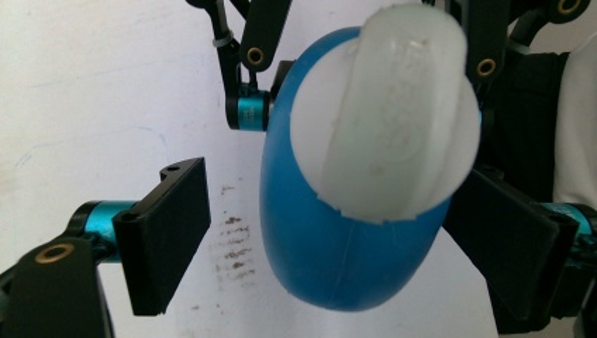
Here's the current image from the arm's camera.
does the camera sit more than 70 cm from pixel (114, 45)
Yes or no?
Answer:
No.
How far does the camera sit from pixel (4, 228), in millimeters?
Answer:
334
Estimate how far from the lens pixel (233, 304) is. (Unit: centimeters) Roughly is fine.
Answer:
31
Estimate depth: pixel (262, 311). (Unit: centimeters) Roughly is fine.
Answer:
31
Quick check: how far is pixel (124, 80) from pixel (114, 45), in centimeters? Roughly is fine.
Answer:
5
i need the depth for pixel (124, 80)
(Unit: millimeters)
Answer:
348
